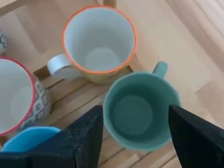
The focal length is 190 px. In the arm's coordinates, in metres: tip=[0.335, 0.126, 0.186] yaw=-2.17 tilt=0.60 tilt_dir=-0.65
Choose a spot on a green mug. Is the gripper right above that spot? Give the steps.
Green mug: at (138, 110)
Where the gripper would land: (123, 121)
Gap right in the picture ≈ 0.025 m
Gap up in the picture ≈ 0.016 m
Picture right, in the arm's axes = (cos(yaw), sin(yaw)) = (cos(-2.17), sin(-2.17)) = (-0.564, -0.826)
Picture up, in the arm's axes = (-sin(yaw), cos(yaw)) = (0.826, -0.564)
Move = gap right * picture right + gap up * picture up = 0.025 * (-0.564, -0.826) + 0.016 * (0.826, -0.564) = (-0.001, -0.030) m
Goal = tip + move = (0.335, 0.126) + (-0.001, -0.030) = (0.334, 0.096) m
Length of the move = sqrt((-0.001)^2 + (-0.030)^2) = 0.030 m
Lined up (within 0.02 m)? 0.030 >= 0.02, so no
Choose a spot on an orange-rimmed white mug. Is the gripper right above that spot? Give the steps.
Orange-rimmed white mug: at (99, 40)
Where the gripper would land: (123, 121)
Gap right in the picture ≈ -0.037 m
Gap up in the picture ≈ 0.116 m
Picture right, in the arm's axes = (cos(yaw), sin(yaw)) = (cos(-2.17), sin(-2.17)) = (-0.564, -0.826)
Picture up, in the arm's axes = (-sin(yaw), cos(yaw)) = (0.826, -0.564)
Move = gap right * picture right + gap up * picture up = -0.037 * (-0.564, -0.826) + 0.116 * (0.826, -0.564) = (0.117, -0.035) m
Goal = tip + move = (0.335, 0.126) + (0.117, -0.035) = (0.452, 0.091) m
Length of the move = sqrt(0.117^2 + (-0.035)^2) = 0.122 m
Lined up (within 0.02 m)? 0.122 >= 0.02, so no
